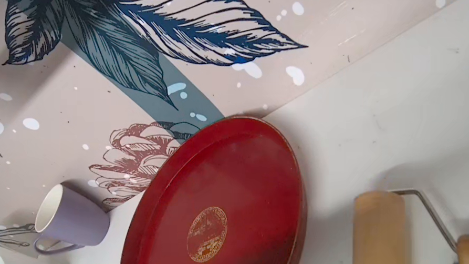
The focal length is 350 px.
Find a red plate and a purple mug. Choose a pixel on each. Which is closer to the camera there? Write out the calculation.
Red plate: pixel (213, 245), depth ≈ 44.0 cm
Purple mug: pixel (73, 221), depth ≈ 59.5 cm
Depths: 44.0 < 59.5
Closer to the camera: red plate
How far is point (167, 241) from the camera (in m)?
0.508
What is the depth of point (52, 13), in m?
0.407
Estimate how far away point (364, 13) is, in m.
0.395
